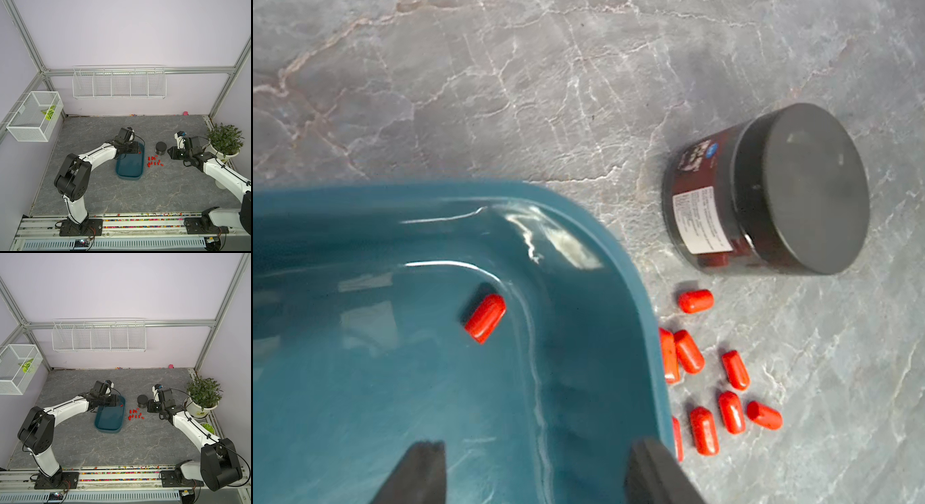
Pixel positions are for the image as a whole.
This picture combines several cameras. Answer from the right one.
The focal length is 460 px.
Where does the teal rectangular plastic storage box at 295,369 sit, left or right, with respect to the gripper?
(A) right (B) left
B
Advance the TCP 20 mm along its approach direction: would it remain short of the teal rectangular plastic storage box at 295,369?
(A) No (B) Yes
B
